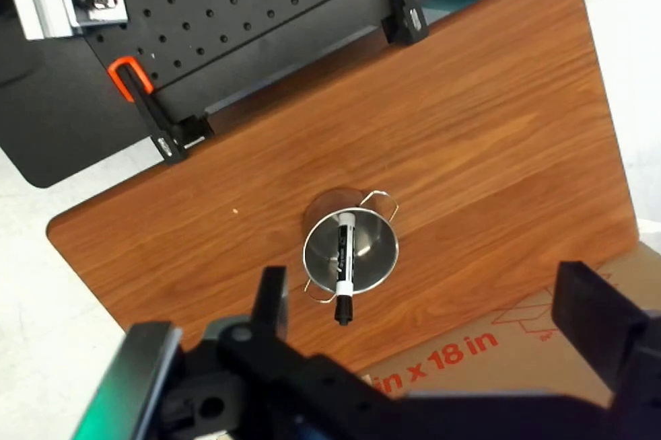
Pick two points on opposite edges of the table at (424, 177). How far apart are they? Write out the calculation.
True span ~ 59.8 cm
Endpoints: (111, 316), (606, 97)
Span in the image = sqrt((606 - 111)**2 + (316 - 97)**2) = 541 px
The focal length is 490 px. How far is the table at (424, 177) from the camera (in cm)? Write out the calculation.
Distance = focal length * true span / span in the image = 490 * 59.8 / 541 = 54.2 cm
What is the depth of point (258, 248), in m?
0.553
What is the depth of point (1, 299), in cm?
140.1
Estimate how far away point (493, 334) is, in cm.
58.8
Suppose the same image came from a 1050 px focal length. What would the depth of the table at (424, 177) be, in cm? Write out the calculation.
Distance = focal length * true span / span in the image = 1050 * 59.8 / 541 = 116.1 cm
